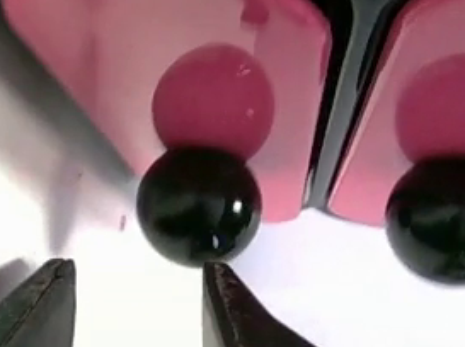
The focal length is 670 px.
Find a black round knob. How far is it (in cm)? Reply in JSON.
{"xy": [200, 201], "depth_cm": 14.1}
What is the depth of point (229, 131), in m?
0.14
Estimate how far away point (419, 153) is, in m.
0.14
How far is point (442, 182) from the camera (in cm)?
14.2
